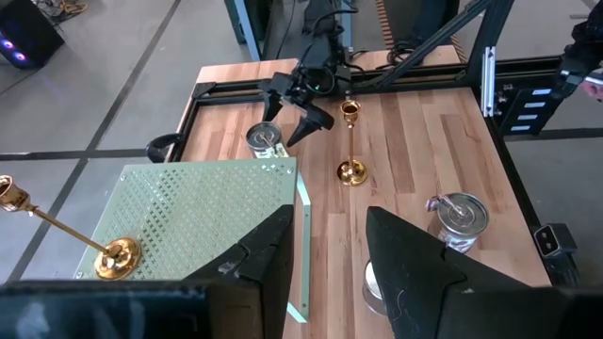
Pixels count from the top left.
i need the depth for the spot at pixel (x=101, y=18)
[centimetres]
316.9 centimetres
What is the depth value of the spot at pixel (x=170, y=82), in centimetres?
239.5 centimetres
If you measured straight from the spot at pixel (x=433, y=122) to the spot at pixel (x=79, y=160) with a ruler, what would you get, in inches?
86.6 inches
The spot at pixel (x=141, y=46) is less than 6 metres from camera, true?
yes
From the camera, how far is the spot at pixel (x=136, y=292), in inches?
1.4 inches
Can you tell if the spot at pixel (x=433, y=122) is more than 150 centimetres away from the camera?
no
